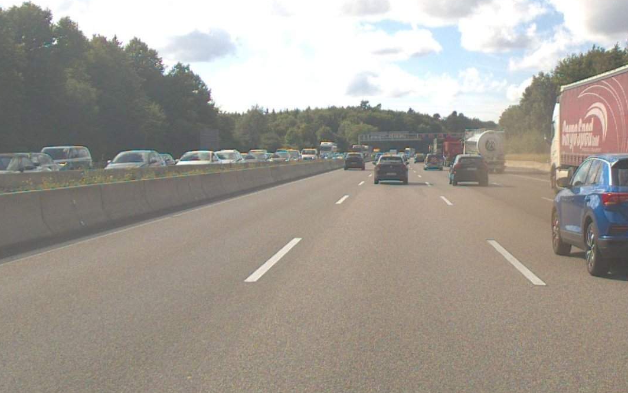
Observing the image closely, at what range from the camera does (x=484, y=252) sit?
14.9 metres

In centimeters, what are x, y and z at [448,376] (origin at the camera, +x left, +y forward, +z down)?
(-94, 665, 120)

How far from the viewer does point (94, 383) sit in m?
6.60

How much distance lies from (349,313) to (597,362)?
9.69 feet

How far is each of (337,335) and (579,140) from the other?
26867 millimetres

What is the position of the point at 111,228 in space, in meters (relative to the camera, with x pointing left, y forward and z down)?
(4.04, 19.72, 0.59)

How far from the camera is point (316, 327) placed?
850cm

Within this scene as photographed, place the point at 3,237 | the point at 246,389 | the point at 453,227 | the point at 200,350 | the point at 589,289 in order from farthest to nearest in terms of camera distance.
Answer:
the point at 453,227 → the point at 3,237 → the point at 589,289 → the point at 200,350 → the point at 246,389

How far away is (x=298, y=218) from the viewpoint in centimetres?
2265

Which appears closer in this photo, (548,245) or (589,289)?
(589,289)

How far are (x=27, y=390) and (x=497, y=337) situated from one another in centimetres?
372

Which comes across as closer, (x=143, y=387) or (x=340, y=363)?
(x=143, y=387)

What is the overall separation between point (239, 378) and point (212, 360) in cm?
53

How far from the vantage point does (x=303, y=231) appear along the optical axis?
61.9 ft

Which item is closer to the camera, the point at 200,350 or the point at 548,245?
the point at 200,350

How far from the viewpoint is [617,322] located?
845 cm

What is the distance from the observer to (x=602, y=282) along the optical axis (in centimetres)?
1108

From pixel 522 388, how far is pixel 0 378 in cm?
350

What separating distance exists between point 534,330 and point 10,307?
5180mm

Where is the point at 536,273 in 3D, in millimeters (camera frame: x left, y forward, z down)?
(-2872, 12159, 958)

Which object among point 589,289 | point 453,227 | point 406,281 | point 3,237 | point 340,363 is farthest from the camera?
point 453,227

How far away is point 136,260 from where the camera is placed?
13742mm

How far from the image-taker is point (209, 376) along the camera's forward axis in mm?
6668
